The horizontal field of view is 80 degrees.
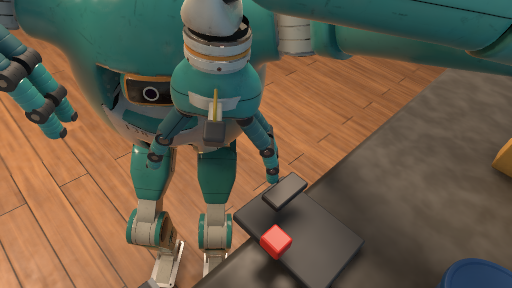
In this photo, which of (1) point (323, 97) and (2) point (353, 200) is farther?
(1) point (323, 97)

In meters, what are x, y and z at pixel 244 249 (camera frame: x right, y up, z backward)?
(-0.014, -0.129, -0.376)

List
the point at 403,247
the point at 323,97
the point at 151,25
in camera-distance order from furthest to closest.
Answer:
the point at 323,97 > the point at 151,25 > the point at 403,247

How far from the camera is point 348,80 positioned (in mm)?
2473

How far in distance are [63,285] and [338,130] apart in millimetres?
1646

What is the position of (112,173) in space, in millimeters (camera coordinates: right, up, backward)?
(-734, -151, -1573)

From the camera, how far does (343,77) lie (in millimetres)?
2498

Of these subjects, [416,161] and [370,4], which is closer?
[370,4]

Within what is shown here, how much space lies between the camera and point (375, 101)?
229.5cm

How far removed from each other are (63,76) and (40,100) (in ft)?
7.355

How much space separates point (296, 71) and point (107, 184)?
5.379ft

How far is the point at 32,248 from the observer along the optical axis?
1261 mm

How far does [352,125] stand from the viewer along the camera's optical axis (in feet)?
6.758

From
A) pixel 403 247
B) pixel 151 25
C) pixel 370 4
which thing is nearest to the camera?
pixel 370 4

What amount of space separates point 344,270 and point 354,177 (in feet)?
0.509

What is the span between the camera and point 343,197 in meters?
0.448

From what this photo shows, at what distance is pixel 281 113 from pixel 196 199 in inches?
34.34

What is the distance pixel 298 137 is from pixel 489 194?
4.740ft

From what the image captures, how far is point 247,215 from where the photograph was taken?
0.393 m

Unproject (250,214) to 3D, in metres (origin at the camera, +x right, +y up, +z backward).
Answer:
(-0.007, -0.090, -0.395)

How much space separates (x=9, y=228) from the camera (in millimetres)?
1311

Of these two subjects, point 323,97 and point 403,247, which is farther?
point 323,97

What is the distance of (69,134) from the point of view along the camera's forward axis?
1737 mm
